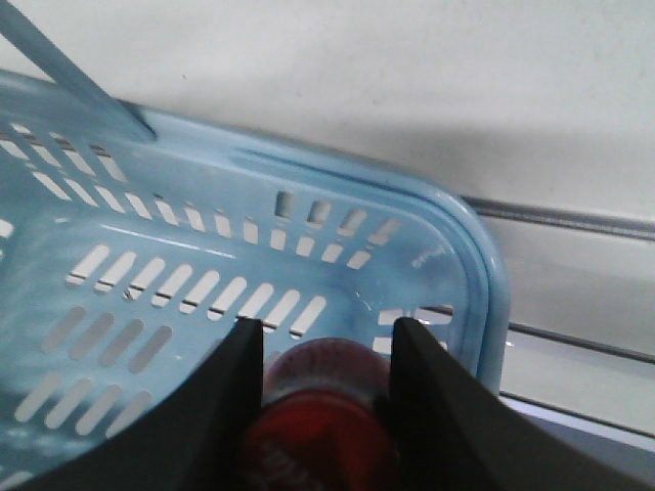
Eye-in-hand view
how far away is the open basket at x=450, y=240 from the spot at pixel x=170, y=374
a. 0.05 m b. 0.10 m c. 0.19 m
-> c.
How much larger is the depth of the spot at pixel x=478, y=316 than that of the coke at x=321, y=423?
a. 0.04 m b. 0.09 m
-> b.
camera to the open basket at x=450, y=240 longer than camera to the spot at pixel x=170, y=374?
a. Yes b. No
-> b.
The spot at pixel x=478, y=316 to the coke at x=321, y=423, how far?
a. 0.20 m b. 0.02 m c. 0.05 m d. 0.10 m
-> d.
